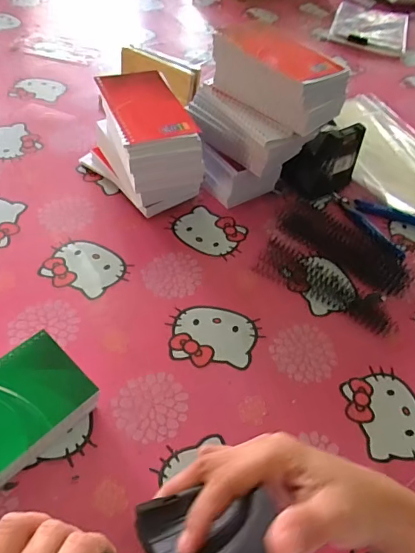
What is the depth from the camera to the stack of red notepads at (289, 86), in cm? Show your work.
Edges: (213, 40), (342, 107)
Real size parallel to the image plane ≈ 16.7 cm
Size in pixels = √((342 − 213)² + (107 − 40)²) = 145 px
Focal length ≈ 440 px
Distance from the camera = focal length × real size / size in pixels = 440 × 16.7 / 145 = 50.7 cm
